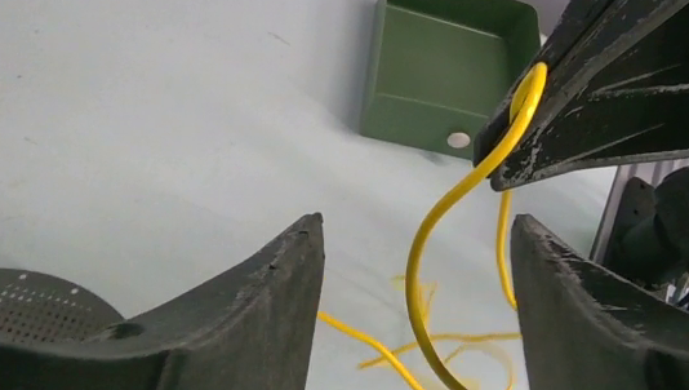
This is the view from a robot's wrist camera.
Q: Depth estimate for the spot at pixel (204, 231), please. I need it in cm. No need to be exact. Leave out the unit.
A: 47
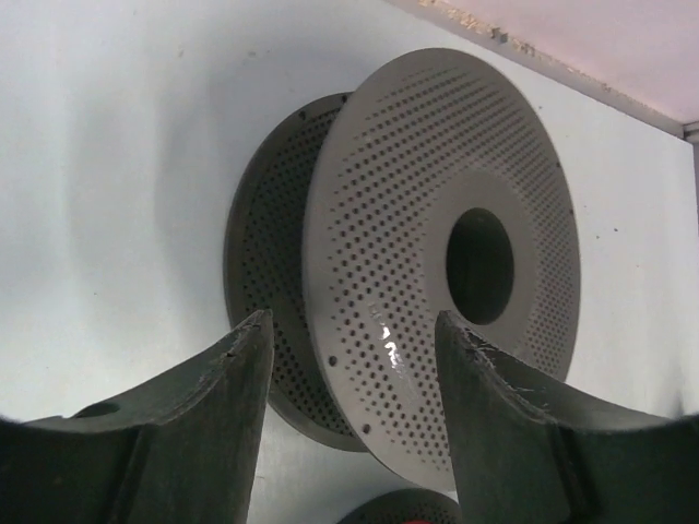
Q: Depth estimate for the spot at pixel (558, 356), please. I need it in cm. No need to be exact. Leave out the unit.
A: 26
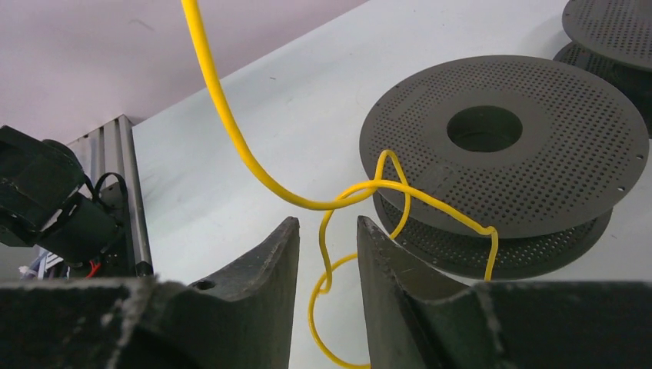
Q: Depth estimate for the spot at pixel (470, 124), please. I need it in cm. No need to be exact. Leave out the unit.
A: 29
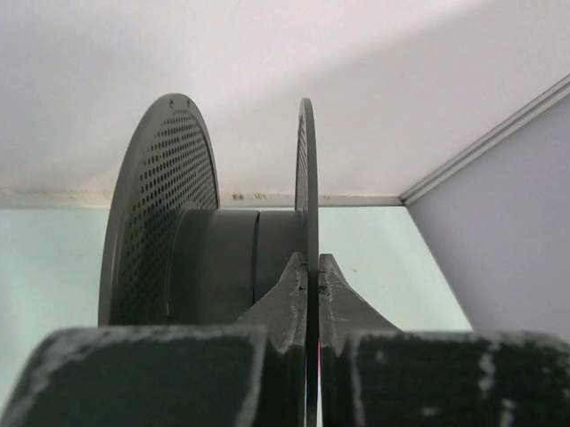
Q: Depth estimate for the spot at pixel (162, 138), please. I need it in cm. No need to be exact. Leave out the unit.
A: 17
